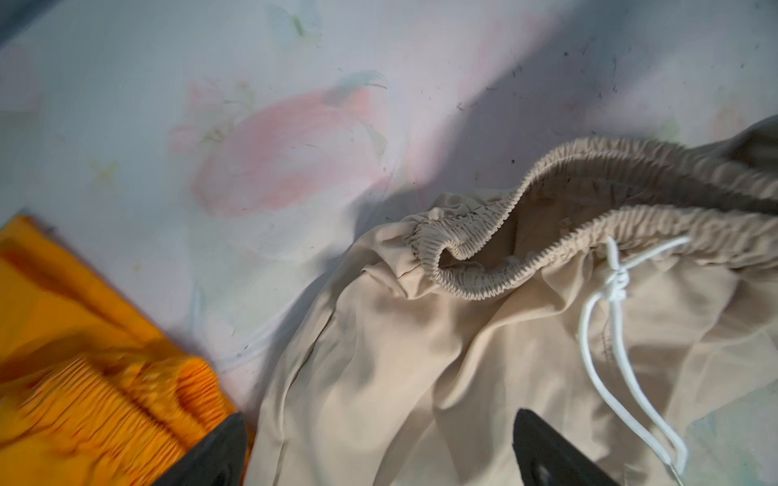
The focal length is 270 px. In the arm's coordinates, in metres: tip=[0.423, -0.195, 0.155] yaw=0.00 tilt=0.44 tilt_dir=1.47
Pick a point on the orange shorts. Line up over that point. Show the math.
Orange shorts: at (84, 357)
Where the gripper would land: (369, 322)
Error right in the picture ≈ -0.208 m
Error up in the picture ≈ -0.017 m
Picture right, in the arm's axes = (cos(yaw), sin(yaw)) = (cos(0.00), sin(0.00)) = (1.000, 0.000)
Picture up, in the arm's axes = (-sin(yaw), cos(yaw)) = (0.000, 1.000)
Move = error right · picture right + error up · picture up = -0.208 · (1.000, 0.000) + (-0.017) · (0.000, 1.000) = (-0.208, -0.017) m
Goal = tip + move = (0.423, -0.195) + (-0.208, -0.017) = (0.215, -0.212) m
Length of the move = √((-0.208)² + (-0.017)²) = 0.209 m
Lined up already (within 0.02 m)? 0.209 ≥ 0.02, so no
